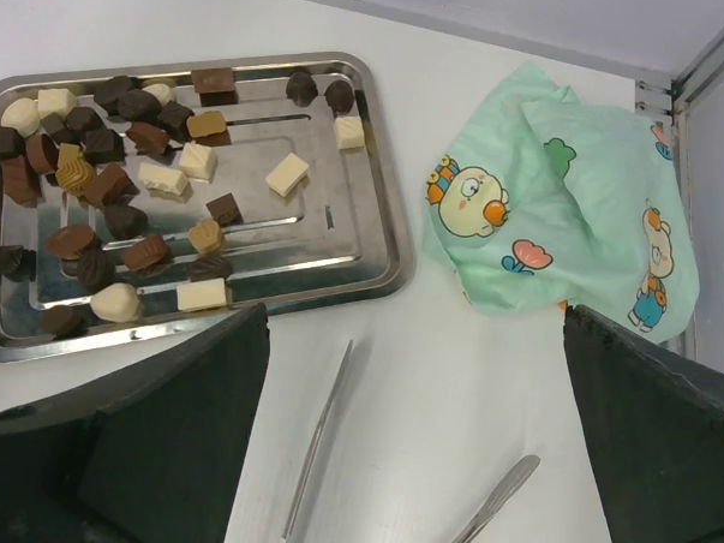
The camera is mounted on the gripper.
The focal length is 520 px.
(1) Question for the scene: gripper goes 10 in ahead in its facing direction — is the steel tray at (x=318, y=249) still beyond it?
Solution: No
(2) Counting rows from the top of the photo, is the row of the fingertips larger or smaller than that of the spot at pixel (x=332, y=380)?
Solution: Smaller
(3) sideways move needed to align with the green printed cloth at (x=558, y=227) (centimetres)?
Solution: Right: 11.8 cm
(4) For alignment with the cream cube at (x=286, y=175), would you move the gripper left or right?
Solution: Left
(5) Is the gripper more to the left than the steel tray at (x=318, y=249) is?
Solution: No
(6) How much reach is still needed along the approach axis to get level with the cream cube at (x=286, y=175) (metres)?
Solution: Approximately 0.262 m
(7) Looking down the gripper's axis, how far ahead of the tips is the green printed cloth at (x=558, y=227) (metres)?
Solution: Approximately 0.213 m
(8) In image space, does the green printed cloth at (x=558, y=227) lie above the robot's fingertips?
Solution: Yes
